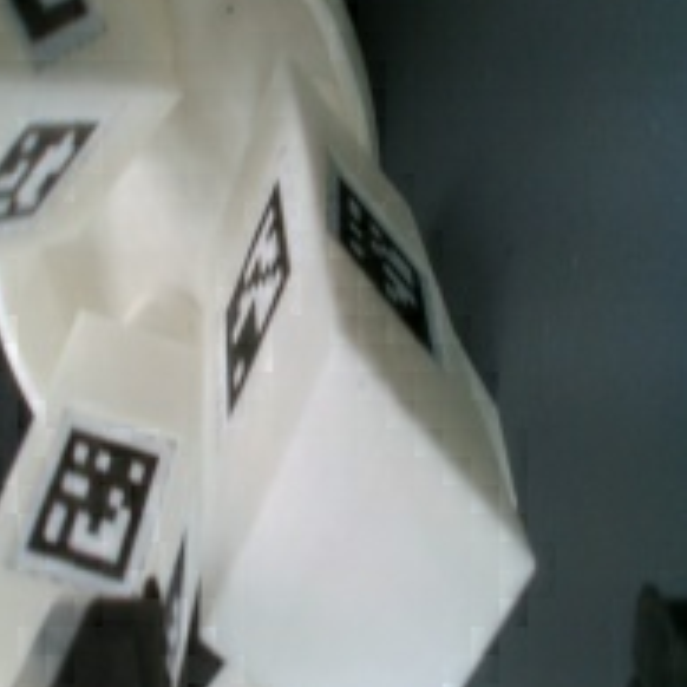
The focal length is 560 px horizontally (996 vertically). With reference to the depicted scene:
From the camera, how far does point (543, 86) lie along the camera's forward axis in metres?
0.15

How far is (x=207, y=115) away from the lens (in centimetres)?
15.2

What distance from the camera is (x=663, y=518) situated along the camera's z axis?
184 millimetres

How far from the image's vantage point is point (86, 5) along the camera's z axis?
0.11 meters

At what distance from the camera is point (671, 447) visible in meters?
0.18

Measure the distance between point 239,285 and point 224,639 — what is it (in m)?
0.04

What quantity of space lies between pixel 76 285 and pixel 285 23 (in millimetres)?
75

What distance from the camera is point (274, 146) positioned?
0.365 ft

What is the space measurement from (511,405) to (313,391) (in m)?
0.12

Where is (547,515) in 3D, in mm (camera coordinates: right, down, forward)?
(69, 33, 187)

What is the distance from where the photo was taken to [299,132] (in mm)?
101

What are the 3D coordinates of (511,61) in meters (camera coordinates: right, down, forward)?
(0.046, -0.044, 0.153)

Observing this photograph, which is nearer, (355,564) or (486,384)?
(355,564)

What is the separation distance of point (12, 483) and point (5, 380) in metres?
0.08

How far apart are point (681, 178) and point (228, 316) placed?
0.427 ft

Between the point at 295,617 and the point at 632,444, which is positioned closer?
the point at 295,617

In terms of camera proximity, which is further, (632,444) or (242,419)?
(632,444)

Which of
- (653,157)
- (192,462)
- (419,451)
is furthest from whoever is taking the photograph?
(653,157)

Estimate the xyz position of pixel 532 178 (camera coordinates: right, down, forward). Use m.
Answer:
(0.055, -0.027, 0.160)

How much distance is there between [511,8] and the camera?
5.89 inches

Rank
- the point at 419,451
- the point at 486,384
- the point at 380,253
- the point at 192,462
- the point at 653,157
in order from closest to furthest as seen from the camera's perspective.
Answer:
the point at 419,451
the point at 380,253
the point at 192,462
the point at 653,157
the point at 486,384

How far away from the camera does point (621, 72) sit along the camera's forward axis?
15.1 centimetres

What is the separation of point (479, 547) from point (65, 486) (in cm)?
9.0
